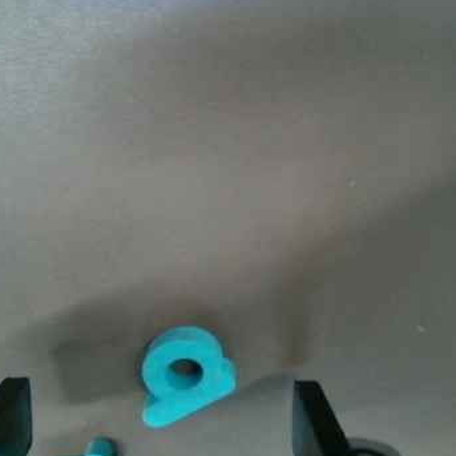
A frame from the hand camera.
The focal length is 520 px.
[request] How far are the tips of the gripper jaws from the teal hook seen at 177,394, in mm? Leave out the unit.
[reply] 16
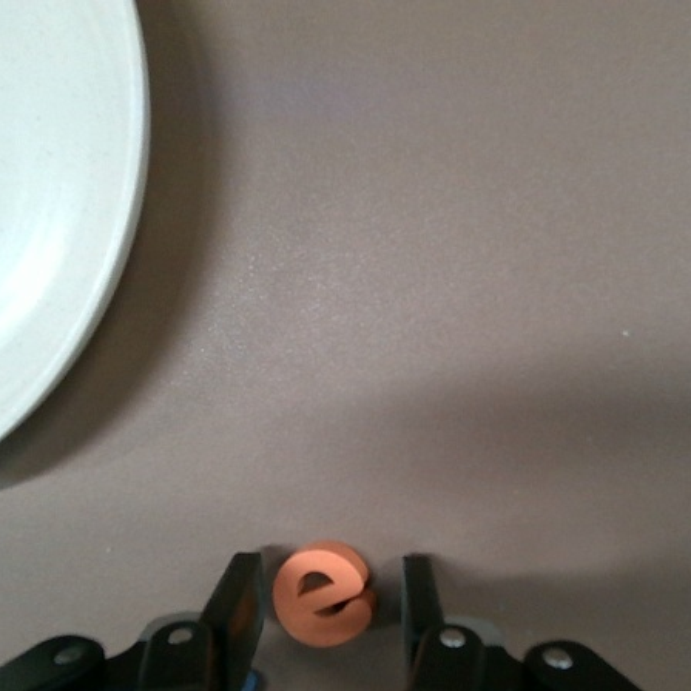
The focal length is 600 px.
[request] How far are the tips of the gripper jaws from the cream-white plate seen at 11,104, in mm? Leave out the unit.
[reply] 163
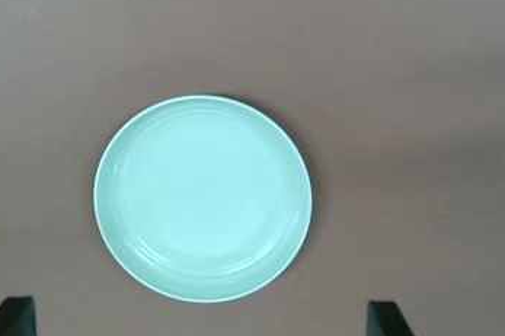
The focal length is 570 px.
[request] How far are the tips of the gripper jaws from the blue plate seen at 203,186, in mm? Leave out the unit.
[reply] 368
